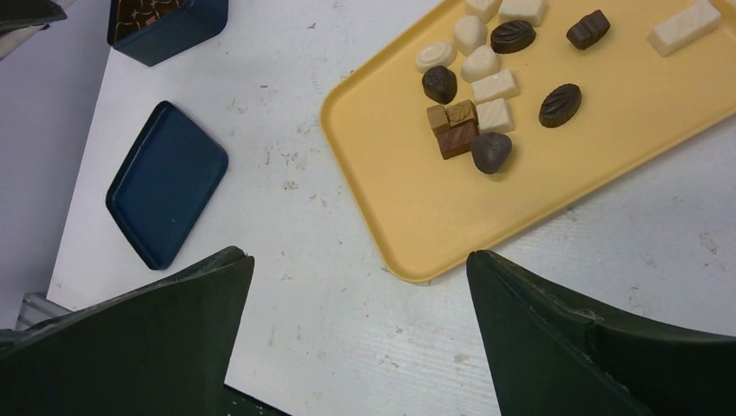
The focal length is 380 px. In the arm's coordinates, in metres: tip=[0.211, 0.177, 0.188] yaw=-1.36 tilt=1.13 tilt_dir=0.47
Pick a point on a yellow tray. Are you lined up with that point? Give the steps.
Yellow tray: pixel (443, 211)
Spot straight below the gripper: (467, 268)
Gap right in the picture ≈ -0.019 m
Gap up in the picture ≈ 0.049 m
Picture right, in the arm's axes = (cos(yaw), sin(yaw)) = (cos(-1.36), sin(-1.36)) = (0.209, -0.978)
Picture up, in the arm's axes = (-sin(yaw), cos(yaw)) = (0.978, 0.209)
Move = gap right × picture right + gap up × picture up = -0.019 × (0.209, -0.978) + 0.049 × (0.978, 0.209) = (0.044, 0.029) m
New position = tip + move = (0.211, 0.177) + (0.044, 0.029) = (0.255, 0.206) m
Distance to move = √(0.044² + 0.029²) = 0.053 m
Lined up (within 0.02 m)? 0.053 ≥ 0.02, so no
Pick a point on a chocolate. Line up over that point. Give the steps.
Chocolate: pixel (561, 104)
Spot straight below the gripper: (467, 268)
Gap right in the picture ≈ 0.080 m
Gap up in the picture ≈ 0.121 m
Picture right, in the arm's axes = (cos(yaw), sin(yaw)) = (cos(-1.36), sin(-1.36)) = (0.209, -0.978)
Picture up, in the arm's axes = (-sin(yaw), cos(yaw)) = (0.978, 0.209)
Move = gap right × picture right + gap up × picture up = 0.080 × (0.209, -0.978) + 0.121 × (0.978, 0.209) = (0.135, -0.053) m
New position = tip + move = (0.211, 0.177) + (0.135, -0.053) = (0.346, 0.124) m
Distance to move = √(0.135² + (-0.053)²) = 0.145 m
Lined up before the move (within 0.02 m)? 0.145 ≥ 0.02, so no
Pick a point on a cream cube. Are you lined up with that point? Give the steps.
Cream cube: pixel (494, 114)
Spot straight below the gripper: (467, 268)
Gap right in the picture ≈ 0.031 m
Gap up in the picture ≈ 0.122 m
Picture right, in the arm's axes = (cos(yaw), sin(yaw)) = (cos(-1.36), sin(-1.36)) = (0.209, -0.978)
Picture up, in the arm's axes = (-sin(yaw), cos(yaw)) = (0.978, 0.209)
Move = gap right × picture right + gap up × picture up = 0.031 × (0.209, -0.978) + 0.122 × (0.978, 0.209) = (0.126, -0.005) m
New position = tip + move = (0.211, 0.177) + (0.126, -0.005) = (0.337, 0.172) m
Distance to move = √(0.126² + (-0.005)²) = 0.126 m
Lined up (within 0.02 m)? 0.126 ≥ 0.02, so no
